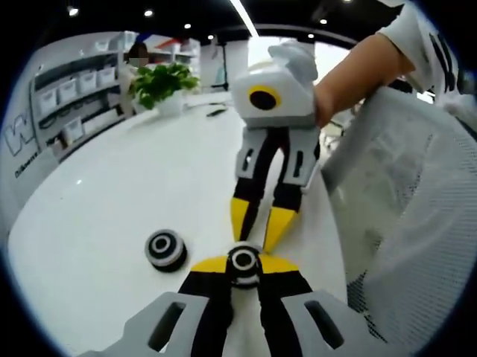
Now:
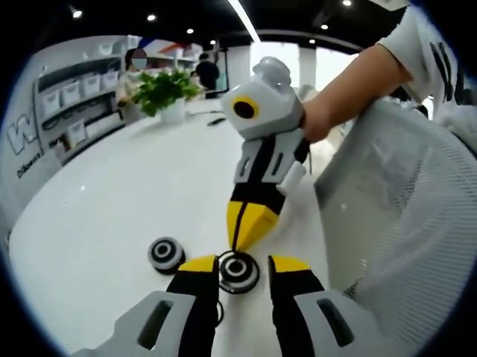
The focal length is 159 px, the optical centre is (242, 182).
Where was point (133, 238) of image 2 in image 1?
[130, 232]
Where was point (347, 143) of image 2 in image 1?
[350, 133]
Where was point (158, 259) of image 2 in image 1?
[156, 254]
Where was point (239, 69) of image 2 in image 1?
[237, 63]
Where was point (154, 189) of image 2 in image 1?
[152, 181]
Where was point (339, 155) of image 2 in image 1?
[343, 145]
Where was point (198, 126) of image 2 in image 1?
[197, 118]
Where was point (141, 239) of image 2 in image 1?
[138, 233]
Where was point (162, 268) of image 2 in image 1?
[160, 264]
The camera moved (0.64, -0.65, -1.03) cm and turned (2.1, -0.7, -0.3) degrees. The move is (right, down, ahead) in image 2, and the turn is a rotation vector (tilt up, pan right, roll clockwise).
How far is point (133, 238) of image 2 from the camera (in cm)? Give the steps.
In image 1: (130, 232)
Lens distortion: too large to triangulate
Estimated depth ≈ 17.5 cm
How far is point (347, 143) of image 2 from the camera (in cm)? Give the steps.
In image 1: (350, 133)
Lens distortion: too large to triangulate
Estimated depth ≈ 22.1 cm
